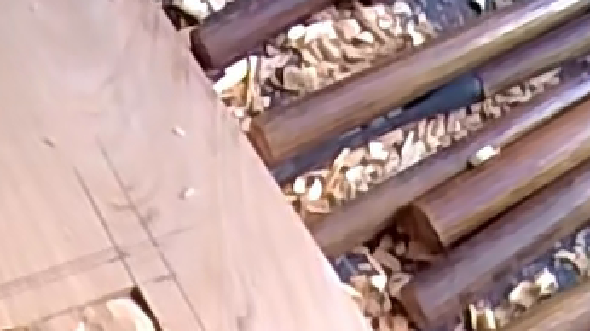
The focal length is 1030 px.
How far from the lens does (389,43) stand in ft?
1.37

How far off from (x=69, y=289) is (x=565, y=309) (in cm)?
15.2

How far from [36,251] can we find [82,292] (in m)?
0.02

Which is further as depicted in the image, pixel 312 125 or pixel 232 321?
pixel 312 125

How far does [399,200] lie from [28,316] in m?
0.13

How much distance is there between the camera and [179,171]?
317 mm

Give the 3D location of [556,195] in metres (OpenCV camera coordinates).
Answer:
(0.091, 0.010, 0.352)

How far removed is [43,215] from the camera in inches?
12.27

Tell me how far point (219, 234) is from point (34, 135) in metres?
0.07

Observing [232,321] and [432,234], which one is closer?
[232,321]

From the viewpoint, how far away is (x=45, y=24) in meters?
0.36

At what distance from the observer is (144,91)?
13.09 inches

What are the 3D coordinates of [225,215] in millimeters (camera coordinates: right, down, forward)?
(-21, 15, 309)

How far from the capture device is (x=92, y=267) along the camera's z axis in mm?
300

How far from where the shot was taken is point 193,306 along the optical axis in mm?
292

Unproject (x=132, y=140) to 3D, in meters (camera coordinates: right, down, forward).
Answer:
(-0.051, -0.008, 0.323)

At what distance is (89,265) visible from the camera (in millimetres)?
300

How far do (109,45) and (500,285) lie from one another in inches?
6.08

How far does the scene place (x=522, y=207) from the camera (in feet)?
1.15
